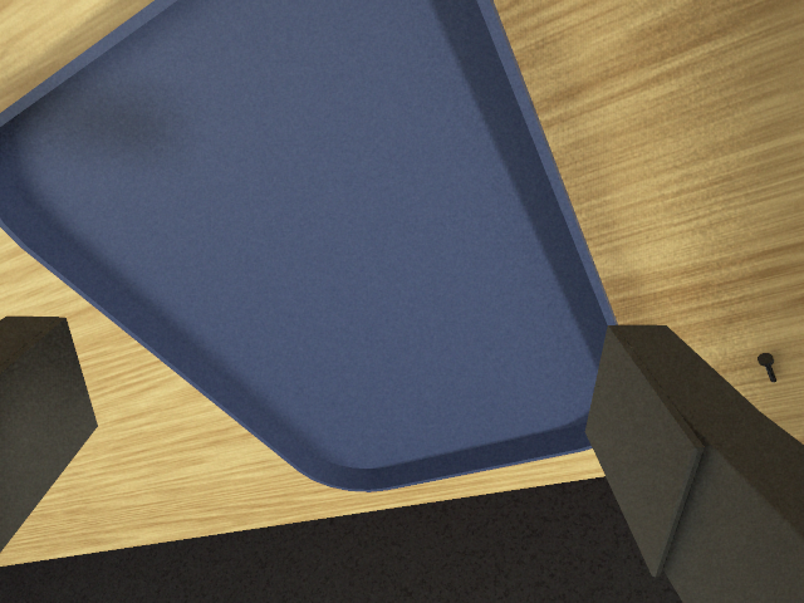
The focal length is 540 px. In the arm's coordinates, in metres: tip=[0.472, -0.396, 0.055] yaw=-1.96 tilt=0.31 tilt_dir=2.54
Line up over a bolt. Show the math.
Bolt: pixel (766, 363)
Spot straight below the gripper: (399, 75)
Offset right in the image ≈ 0.196 m
Offset up in the image ≈ -0.139 m
Image right, in the arm's axes = (cos(yaw), sin(yaw)) = (cos(-1.96), sin(-1.96)) = (-0.379, -0.925)
Image up, in the arm's axes = (-sin(yaw), cos(yaw)) = (0.925, -0.379)
Move = offset right × image right + offset up × image up = 0.196 × (-0.379, -0.925) + (-0.139) × (0.925, -0.379) = (-0.203, -0.129) m
Goal = tip + move = (0.472, -0.396) + (-0.203, -0.129) = (0.269, -0.525) m
Distance to move = √((-0.203)² + (-0.129)²) = 0.241 m
Lined up to begin with (within 0.02 m)? 0.241 ≥ 0.02, so no
